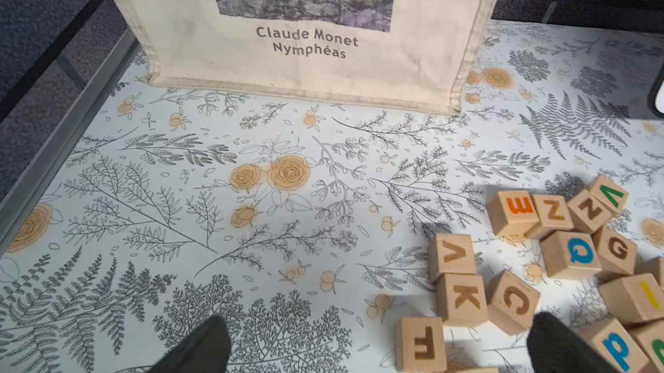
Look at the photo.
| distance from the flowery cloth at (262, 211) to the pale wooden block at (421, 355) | 17.2 centimetres |
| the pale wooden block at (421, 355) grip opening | 3.3 centimetres |
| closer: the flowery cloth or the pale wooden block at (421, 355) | The pale wooden block |
